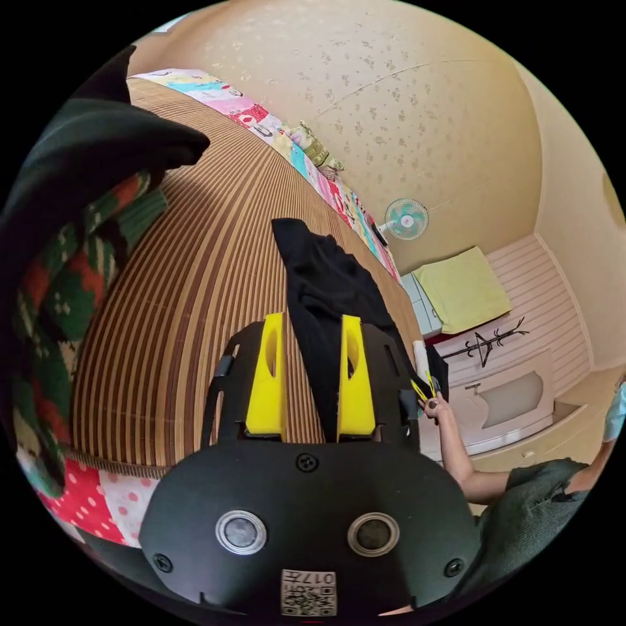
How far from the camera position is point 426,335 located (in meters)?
2.18

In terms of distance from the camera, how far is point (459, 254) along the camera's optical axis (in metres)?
2.03

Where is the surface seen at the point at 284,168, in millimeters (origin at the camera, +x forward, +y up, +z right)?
(553, 579, -120)

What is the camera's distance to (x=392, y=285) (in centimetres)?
118.6

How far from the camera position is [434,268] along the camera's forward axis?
7.200 ft

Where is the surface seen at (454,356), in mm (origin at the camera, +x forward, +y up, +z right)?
(2099, -504, 1924)

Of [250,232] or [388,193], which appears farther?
[388,193]

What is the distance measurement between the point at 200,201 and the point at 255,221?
123 mm

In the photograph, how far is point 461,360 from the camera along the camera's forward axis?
2021 millimetres

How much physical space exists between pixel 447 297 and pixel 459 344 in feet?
2.26

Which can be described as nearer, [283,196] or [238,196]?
[238,196]

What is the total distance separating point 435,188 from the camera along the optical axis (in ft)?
4.37

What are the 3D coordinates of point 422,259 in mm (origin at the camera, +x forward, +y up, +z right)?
(2233, 852, 1496)

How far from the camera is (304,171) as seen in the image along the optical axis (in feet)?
2.40

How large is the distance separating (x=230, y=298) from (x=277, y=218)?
0.26 meters

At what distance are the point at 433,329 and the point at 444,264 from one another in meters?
0.95

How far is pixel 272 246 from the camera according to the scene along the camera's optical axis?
36.3 cm

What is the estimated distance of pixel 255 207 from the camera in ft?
1.15

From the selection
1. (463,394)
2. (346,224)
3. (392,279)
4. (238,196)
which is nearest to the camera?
(238,196)

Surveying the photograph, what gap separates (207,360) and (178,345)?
39 mm

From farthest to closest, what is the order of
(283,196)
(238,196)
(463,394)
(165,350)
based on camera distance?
(463,394) → (283,196) → (238,196) → (165,350)

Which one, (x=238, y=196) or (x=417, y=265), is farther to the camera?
(x=417, y=265)

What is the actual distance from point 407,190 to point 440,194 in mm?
400
